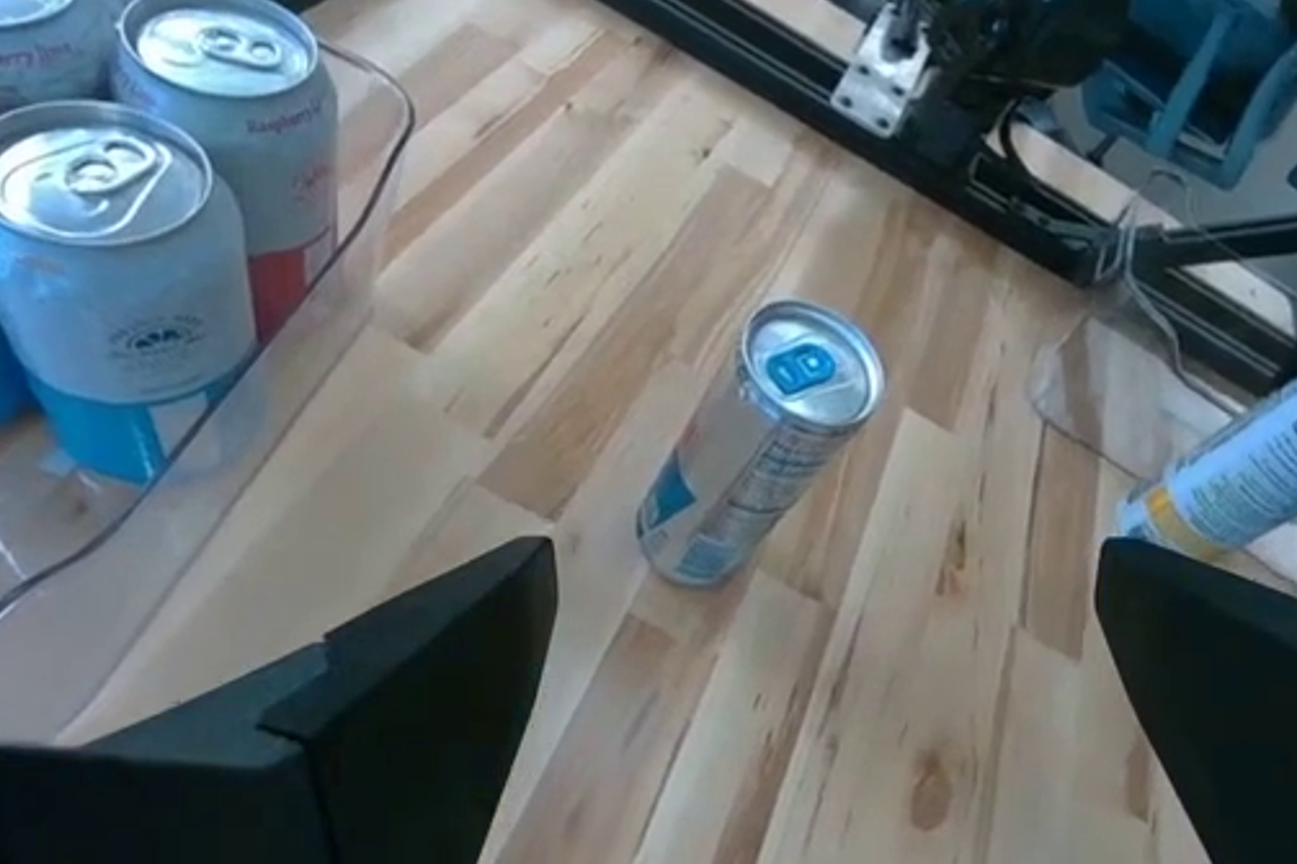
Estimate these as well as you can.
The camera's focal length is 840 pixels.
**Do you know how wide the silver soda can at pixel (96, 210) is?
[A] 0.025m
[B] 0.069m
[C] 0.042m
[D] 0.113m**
B

